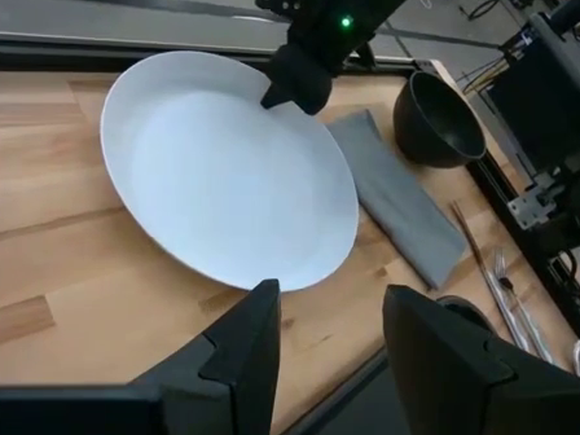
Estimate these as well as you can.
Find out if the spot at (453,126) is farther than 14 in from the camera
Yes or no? Yes
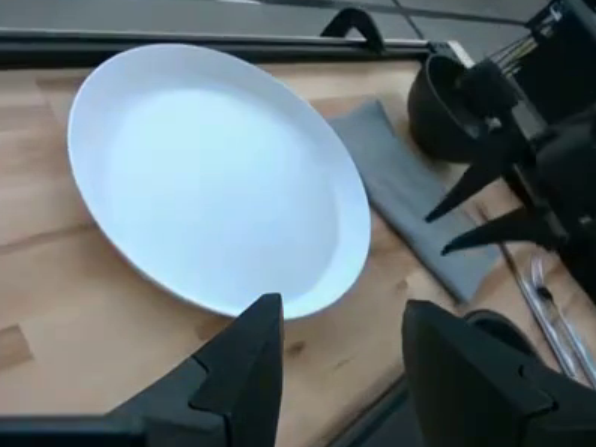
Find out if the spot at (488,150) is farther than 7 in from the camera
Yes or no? Yes
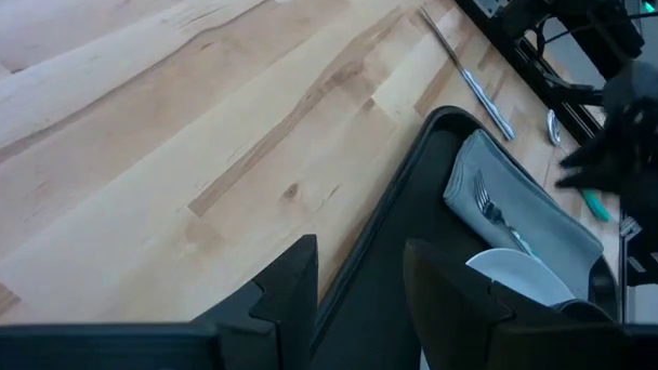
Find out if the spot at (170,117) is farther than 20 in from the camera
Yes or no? No
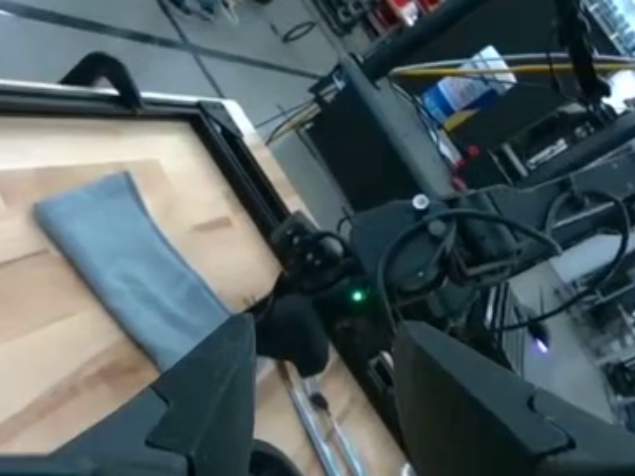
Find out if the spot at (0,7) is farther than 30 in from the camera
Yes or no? Yes
